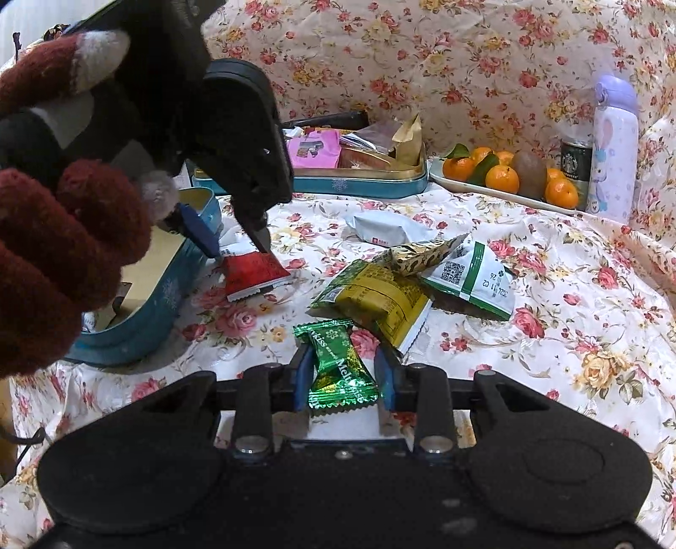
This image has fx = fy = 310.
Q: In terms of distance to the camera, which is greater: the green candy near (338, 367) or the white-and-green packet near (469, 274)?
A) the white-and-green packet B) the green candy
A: A) the white-and-green packet
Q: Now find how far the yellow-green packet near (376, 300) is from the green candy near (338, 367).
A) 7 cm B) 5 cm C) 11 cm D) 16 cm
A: B) 5 cm
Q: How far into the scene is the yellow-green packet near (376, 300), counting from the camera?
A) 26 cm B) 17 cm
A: B) 17 cm
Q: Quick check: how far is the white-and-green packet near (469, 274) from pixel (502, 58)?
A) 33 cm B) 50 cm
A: A) 33 cm
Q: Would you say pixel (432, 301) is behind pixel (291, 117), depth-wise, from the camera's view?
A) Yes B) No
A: B) No
